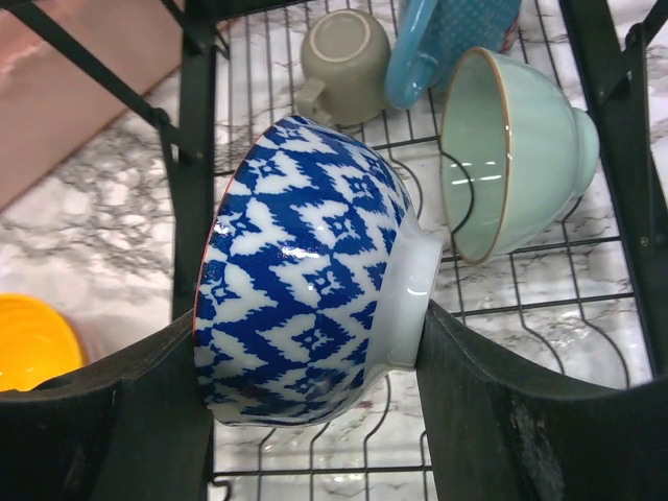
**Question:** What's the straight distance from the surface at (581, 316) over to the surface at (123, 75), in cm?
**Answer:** 40.3

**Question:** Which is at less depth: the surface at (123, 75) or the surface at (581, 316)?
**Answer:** surface at (581, 316)

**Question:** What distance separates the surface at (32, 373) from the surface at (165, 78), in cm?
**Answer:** 27.3

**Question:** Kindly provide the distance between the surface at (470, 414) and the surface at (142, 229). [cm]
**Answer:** 33.7

